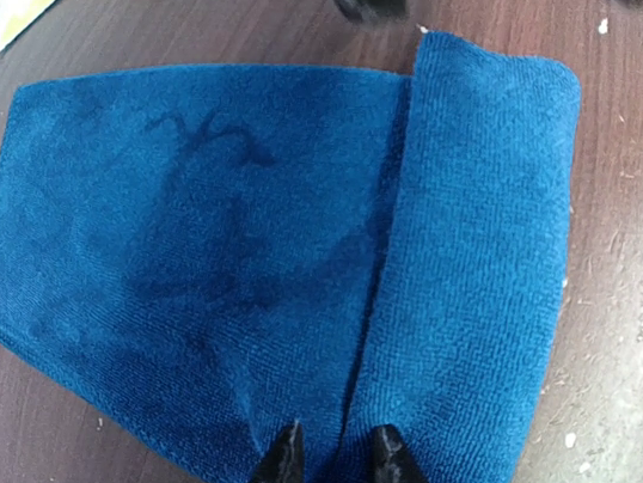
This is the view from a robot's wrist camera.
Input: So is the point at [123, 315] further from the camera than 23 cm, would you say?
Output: no
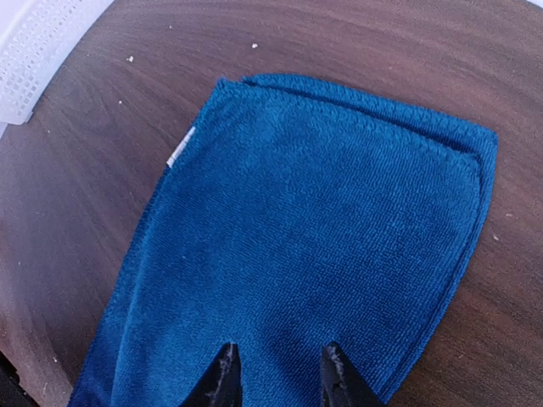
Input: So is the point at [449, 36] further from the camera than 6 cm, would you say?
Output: yes
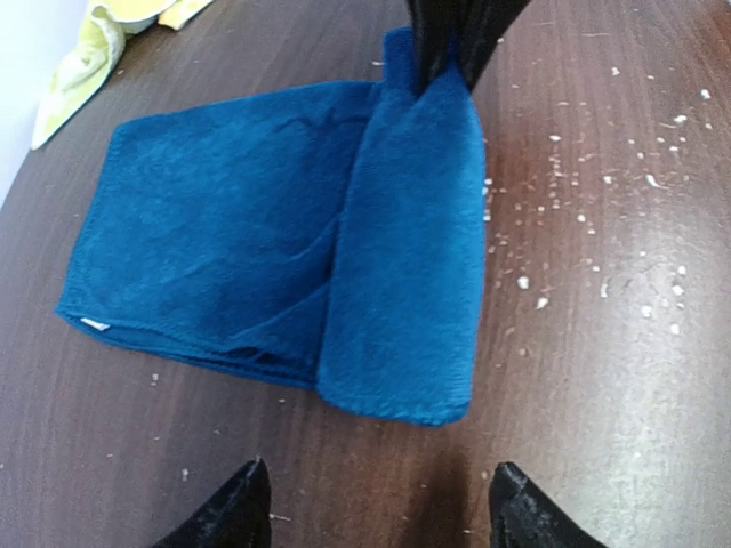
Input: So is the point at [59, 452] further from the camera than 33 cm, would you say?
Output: no
